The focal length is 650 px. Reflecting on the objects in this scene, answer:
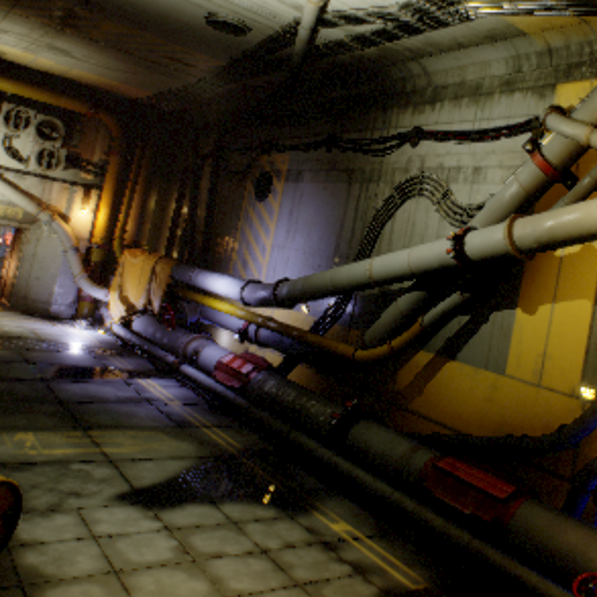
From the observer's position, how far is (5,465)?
894 cm

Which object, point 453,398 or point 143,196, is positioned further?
point 143,196

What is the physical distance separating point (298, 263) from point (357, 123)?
3.46 m

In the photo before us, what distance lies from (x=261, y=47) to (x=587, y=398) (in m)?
8.98

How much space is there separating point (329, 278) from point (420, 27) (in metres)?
4.52

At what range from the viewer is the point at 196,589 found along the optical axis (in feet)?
21.2

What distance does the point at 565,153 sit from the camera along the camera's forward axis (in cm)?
812

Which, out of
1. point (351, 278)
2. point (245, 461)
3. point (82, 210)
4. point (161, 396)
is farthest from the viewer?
point (82, 210)

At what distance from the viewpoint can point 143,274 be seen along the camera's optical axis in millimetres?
19864

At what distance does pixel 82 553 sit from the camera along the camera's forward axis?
6.93m

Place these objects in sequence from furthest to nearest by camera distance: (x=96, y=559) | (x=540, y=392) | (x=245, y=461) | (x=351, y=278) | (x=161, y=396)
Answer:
(x=161, y=396) > (x=351, y=278) > (x=245, y=461) > (x=540, y=392) > (x=96, y=559)

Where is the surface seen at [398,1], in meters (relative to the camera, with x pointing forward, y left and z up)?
(9.26, -1.50, 4.44)

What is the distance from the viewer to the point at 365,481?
30.5 ft

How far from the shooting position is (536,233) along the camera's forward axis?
7.71 m

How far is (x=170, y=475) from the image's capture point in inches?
366

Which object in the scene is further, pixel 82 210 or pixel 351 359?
pixel 82 210

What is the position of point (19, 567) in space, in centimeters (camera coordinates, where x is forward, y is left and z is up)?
(654, 235, -231)

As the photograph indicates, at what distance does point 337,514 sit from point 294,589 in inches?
82.7

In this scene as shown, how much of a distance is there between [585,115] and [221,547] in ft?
21.9

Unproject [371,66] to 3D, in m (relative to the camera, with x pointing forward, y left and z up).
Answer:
(12.63, -1.50, 4.66)

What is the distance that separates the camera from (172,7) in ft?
39.5

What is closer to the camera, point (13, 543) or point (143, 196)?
point (13, 543)

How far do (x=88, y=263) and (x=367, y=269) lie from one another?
1343 centimetres
